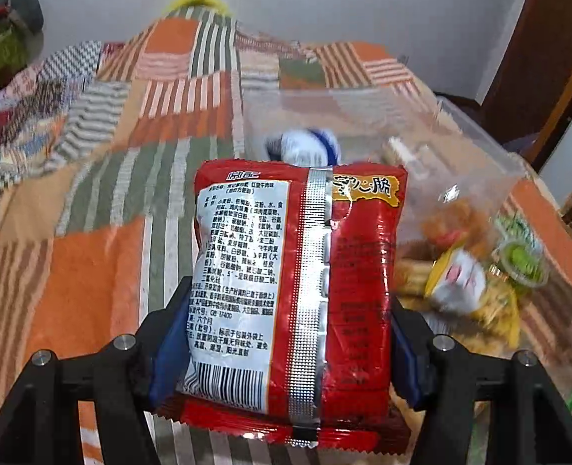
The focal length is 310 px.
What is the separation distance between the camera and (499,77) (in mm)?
1651

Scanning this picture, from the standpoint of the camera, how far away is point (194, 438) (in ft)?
0.522

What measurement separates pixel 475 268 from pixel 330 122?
400 mm

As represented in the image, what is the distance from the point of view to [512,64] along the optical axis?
58.88 inches

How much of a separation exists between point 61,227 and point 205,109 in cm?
32.8

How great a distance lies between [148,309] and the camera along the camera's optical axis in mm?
212

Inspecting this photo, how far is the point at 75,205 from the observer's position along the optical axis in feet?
0.897

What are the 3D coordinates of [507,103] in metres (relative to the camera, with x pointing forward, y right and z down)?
(1.633, 1.604, -0.883)

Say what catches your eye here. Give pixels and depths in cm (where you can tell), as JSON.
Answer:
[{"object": "striped blanket", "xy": [96, 280], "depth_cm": 22.5}, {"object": "clear bin", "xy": [460, 160]}, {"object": "red noodle packet", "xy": [295, 280], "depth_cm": 9.8}]

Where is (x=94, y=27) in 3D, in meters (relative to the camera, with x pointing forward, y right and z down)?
(1.060, -0.977, -1.002)

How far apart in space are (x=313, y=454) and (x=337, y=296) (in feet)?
0.430

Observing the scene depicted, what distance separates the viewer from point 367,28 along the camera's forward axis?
4.703 ft

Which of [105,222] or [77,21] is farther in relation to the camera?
[77,21]

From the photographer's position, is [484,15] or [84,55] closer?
[84,55]

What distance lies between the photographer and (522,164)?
35.6 cm

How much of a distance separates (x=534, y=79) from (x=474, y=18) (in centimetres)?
58.1

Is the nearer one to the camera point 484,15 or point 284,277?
point 284,277

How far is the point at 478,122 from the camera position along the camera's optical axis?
1.880m
